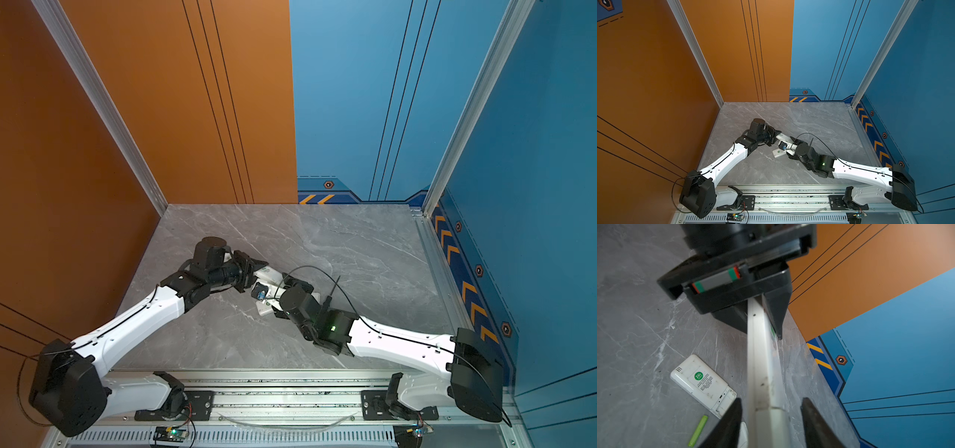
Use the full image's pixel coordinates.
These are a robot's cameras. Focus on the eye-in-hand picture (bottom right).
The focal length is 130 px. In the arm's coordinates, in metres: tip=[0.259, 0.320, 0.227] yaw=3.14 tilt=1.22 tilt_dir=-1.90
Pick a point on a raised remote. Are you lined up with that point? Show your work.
Raised remote: at (761, 369)
Going straight down, the gripper lands at: (770, 404)
Error right in the picture ≈ -0.023 m
Error up in the picture ≈ 0.014 m
Picture right, in the arm's axes = (cos(yaw), sin(yaw)) = (cos(3.14), sin(3.14)) = (-1.000, 0.002)
Picture up, in the arm's axes = (-sin(yaw), cos(yaw)) = (-0.002, -1.000)
Move = error right × picture right + error up × picture up = -0.023 × (-1.000, 0.002) + 0.014 × (-0.002, -1.000) = (0.023, -0.014) m
Goal = tip + move = (0.259, 0.320) + (0.023, -0.014) = (0.282, 0.306) m
Distance to move = √(0.023² + (-0.014)²) = 0.027 m
Lined up (within 0.02 m)? 0.027 ≥ 0.02, so no
